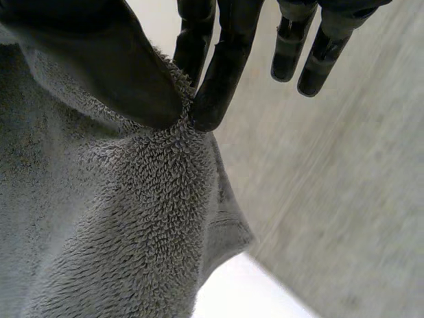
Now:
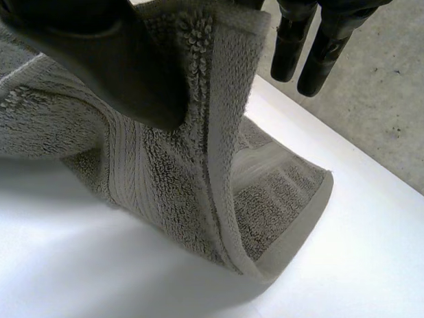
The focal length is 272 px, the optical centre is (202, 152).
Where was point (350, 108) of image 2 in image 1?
[303, 270]
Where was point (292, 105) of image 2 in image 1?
[246, 265]
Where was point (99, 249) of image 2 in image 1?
out of view
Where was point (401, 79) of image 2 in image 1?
[345, 246]
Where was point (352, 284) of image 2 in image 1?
out of view
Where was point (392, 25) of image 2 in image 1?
[328, 195]
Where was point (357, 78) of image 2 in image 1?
[305, 240]
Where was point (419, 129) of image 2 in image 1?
[373, 301]
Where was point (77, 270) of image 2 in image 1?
out of view
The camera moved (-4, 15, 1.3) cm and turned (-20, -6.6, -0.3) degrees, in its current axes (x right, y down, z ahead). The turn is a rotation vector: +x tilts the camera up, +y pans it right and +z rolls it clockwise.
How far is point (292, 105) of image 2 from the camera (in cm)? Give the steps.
In image 1: (246, 265)
Lens distortion: small
With the camera's turn undone = (246, 265) rotated by (20, 6.6, 0.3) degrees = (274, 166)
Disparity in y = 166 - 105 = 61 px
Pixels from centre = 166 - 152 = 14 px
Depth = (focal length * move down - pixels from centre * move ahead) / disparity = (272 * 15 - 14 * 1.3) / 61 = (4080 - 18.2) / 61 = 4061.8 / 61 = 66.6 cm
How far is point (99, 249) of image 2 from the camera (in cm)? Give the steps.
In image 1: out of view, so can't triangulate
Depth ~ 26.6 cm
